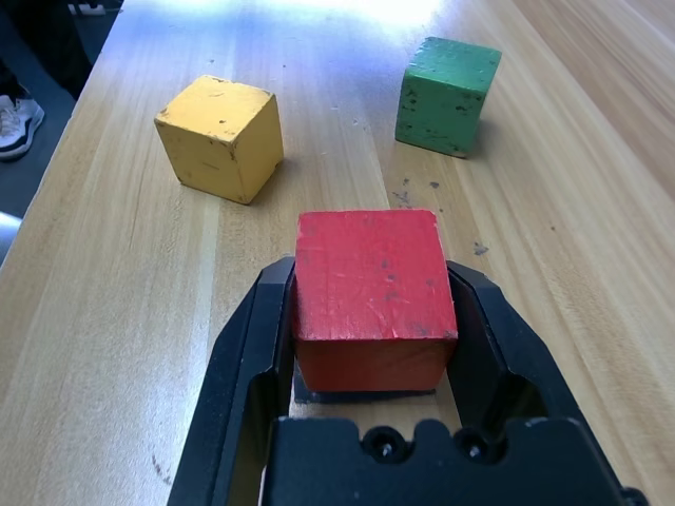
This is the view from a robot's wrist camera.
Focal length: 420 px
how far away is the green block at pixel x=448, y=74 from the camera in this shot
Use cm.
19.6
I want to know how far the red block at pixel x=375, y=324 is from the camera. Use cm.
10.5
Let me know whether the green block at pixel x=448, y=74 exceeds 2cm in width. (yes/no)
yes
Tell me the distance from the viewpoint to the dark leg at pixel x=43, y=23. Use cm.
96.7
